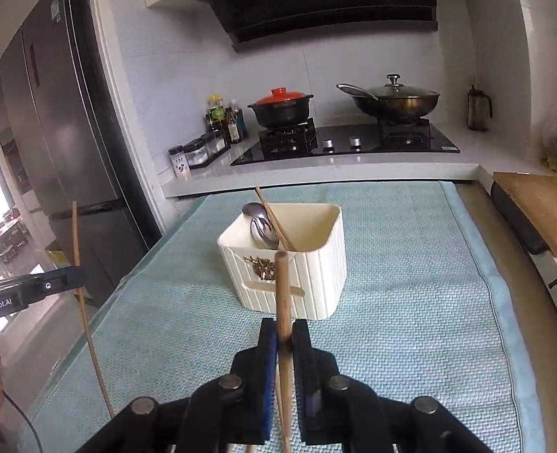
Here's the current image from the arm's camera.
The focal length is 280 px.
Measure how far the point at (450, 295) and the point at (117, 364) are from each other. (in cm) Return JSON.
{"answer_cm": 54.9}

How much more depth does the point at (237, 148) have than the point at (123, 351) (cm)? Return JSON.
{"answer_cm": 78.8}

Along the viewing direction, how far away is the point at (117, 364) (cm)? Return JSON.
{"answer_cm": 38.0}

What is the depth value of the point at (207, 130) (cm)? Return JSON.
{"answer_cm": 123.8}

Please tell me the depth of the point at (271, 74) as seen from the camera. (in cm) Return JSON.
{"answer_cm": 119.9}

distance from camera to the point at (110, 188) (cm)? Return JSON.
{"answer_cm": 97.0}

